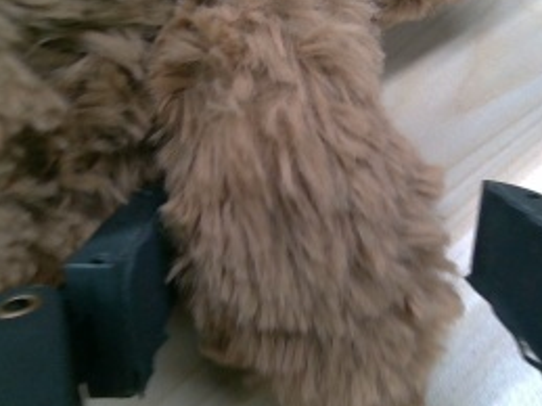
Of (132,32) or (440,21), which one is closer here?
(132,32)

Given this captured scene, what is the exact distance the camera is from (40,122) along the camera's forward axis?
0.08 meters

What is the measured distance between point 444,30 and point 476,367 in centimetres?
11.9

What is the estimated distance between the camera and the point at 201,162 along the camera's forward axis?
7.8 cm

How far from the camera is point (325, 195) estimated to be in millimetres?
75

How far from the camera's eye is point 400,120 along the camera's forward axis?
0.484ft

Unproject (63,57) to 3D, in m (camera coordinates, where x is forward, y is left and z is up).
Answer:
(0.074, 0.033, 0.024)

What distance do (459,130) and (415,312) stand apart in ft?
0.28

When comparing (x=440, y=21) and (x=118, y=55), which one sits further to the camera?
(x=440, y=21)

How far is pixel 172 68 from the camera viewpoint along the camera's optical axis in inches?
3.11

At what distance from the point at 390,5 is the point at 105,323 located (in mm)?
108

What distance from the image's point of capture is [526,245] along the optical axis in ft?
0.25

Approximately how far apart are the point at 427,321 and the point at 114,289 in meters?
0.05

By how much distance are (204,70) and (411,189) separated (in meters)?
0.04

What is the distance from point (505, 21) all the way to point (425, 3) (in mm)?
66

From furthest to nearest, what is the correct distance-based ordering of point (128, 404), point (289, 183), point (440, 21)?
point (440, 21)
point (128, 404)
point (289, 183)

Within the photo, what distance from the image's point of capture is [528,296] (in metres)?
0.08

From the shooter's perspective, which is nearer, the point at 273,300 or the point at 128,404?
the point at 273,300

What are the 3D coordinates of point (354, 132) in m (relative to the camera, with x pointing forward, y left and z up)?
(0.076, -0.014, 0.012)

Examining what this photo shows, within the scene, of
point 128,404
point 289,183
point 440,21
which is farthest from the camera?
point 440,21

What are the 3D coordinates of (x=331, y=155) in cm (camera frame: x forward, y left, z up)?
(7.5, -1.0, 0.8)

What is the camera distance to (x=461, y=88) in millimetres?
152

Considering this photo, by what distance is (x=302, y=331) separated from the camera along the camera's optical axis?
80 mm
